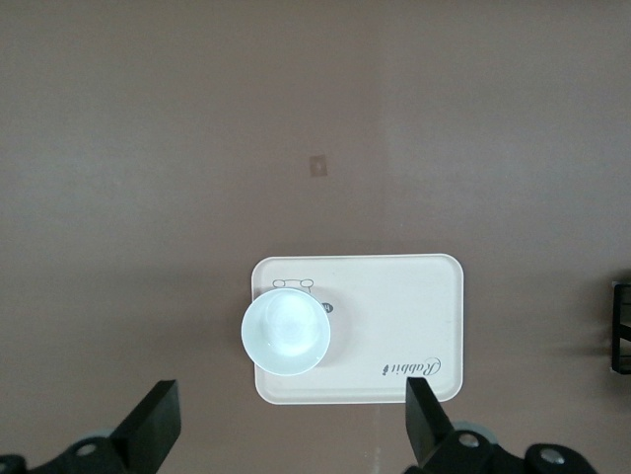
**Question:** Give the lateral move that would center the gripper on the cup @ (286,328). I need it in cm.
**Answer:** Around 3.7 centimetres to the left.

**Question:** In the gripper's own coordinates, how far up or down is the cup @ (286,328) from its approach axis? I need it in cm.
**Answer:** Go 9.6 centimetres down.

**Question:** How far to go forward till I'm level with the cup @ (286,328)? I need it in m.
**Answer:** It's 0.379 metres.

